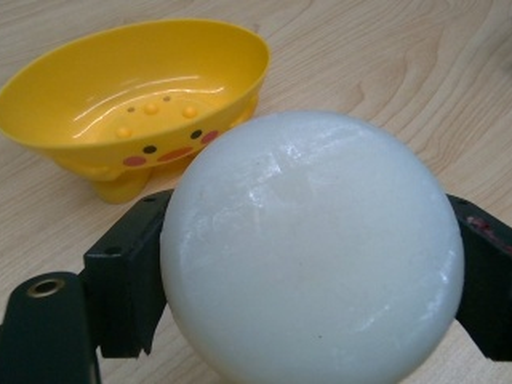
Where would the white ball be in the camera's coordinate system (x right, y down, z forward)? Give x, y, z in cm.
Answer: (1.0, 1.1, 6.6)
